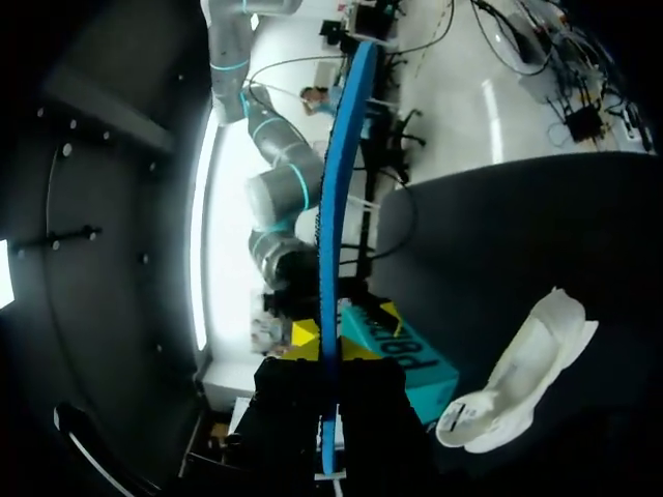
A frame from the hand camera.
What's the distance from my viewpoint to point x=159, y=366?
Answer: 233.8 centimetres
How far is the insole at x=335, y=208 from where the picture was taken?
Answer: 7.2 centimetres
Give me the depth of point x=171, y=369.
Answer: 265.6 centimetres
Estimate how far from the lens point x=405, y=297 is.
Answer: 60.6 centimetres
Work out how far point x=164, y=304 is from the camera's viewpoint.
Answer: 254.4 centimetres
Estimate how far from the lens point x=305, y=205 is.
Answer: 40.0 centimetres
How far into the scene is point x=465, y=318, counting from the camera?
Answer: 35.4 centimetres
What is the distance between the camera and point x=286, y=206?
Answer: 37.8 centimetres
